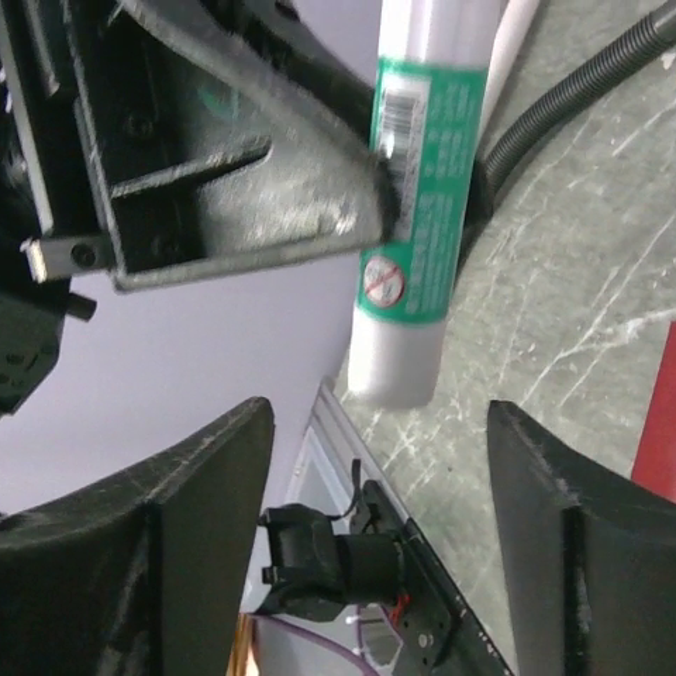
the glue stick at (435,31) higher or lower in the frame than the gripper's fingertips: higher
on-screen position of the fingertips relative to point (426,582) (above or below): above
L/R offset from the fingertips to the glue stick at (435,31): 1.1 centimeters right
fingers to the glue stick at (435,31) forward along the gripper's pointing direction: 2.7 centimeters
